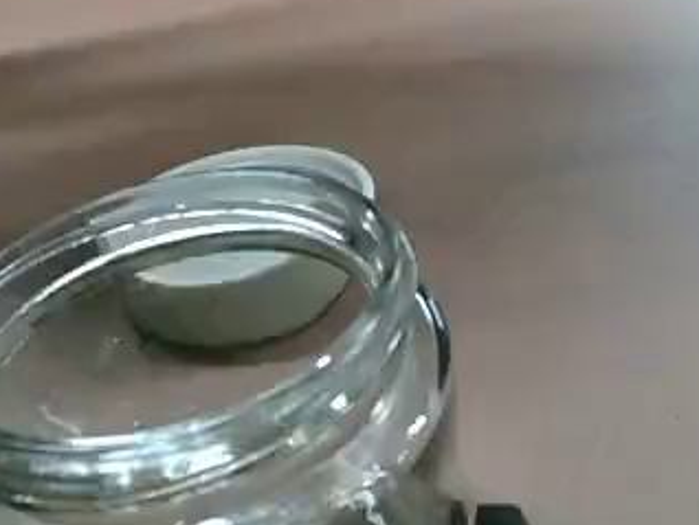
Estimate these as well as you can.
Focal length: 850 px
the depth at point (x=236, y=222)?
18.6 cm.
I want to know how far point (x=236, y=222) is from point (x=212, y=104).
22.5 cm.
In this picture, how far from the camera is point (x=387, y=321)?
14.6 cm.
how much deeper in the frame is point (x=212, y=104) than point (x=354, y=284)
16.9 cm.
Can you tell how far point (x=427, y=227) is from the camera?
26.7 cm.
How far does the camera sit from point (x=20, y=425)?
19.3 cm.
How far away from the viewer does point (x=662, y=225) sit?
24.8 cm.
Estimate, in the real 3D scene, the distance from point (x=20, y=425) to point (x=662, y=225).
17.9 cm.
